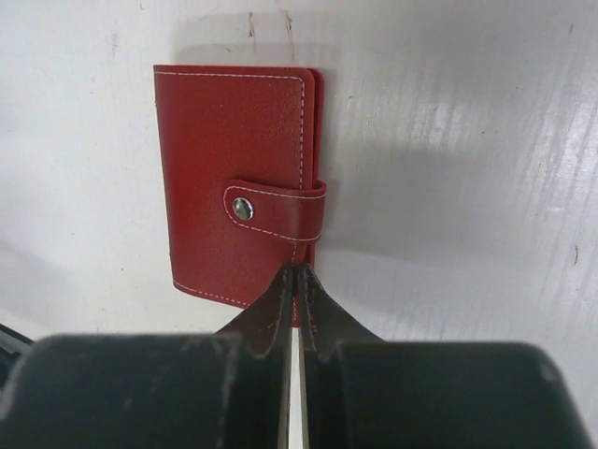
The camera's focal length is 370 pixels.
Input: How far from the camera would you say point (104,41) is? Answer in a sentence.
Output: Its depth is about 0.183 m.
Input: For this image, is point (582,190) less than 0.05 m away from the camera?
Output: no
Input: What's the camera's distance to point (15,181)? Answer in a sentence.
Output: The camera is 0.247 m from point (15,181).
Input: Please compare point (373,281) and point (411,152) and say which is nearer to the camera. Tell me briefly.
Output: Closer: point (411,152)
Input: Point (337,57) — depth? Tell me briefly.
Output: Roughly 0.134 m.
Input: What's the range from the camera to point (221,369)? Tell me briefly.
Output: About 0.031 m.
